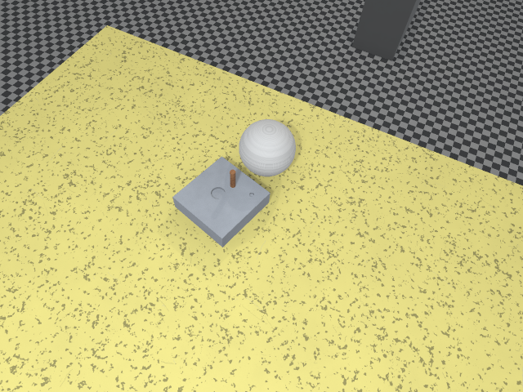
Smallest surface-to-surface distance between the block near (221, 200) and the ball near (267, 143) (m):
0.007
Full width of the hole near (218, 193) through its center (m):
0.016
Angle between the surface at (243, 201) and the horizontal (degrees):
0
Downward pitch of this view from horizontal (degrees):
58
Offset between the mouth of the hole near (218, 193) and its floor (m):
0.004
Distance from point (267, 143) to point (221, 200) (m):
0.080
